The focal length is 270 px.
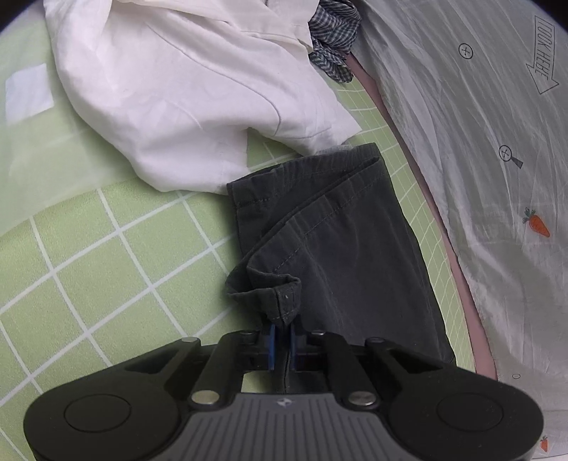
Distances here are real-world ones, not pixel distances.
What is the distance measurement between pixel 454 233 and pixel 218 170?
45.9 cm

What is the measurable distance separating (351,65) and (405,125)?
6.15 inches

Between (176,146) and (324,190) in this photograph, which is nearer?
(176,146)

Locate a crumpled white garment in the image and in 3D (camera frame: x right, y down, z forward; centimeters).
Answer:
(185, 92), at (-6.3, -10.7, 13.7)

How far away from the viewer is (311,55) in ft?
0.992

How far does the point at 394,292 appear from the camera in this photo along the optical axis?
0.854 feet

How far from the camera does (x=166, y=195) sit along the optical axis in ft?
0.503

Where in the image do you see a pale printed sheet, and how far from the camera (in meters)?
[479, 141], 0.338 meters

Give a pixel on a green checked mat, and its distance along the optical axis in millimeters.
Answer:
[106,255], 124 millimeters

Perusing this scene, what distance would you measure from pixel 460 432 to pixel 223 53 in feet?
0.848

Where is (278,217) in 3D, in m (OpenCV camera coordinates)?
(-0.003, -0.029, 0.182)

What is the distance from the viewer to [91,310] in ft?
0.371

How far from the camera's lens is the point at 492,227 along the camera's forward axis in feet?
1.251

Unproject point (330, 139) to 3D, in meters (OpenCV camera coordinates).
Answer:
(0.047, -0.118, 0.239)

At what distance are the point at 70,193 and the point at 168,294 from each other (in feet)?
0.284

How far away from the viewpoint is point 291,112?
173 millimetres

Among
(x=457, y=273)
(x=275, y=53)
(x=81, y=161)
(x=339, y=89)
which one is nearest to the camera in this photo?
(x=81, y=161)

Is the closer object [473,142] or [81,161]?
[81,161]

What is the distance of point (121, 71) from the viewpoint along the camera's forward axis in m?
0.130

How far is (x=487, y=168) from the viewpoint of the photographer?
348mm

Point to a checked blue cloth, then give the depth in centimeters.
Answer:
(333,38), 31.8 centimeters
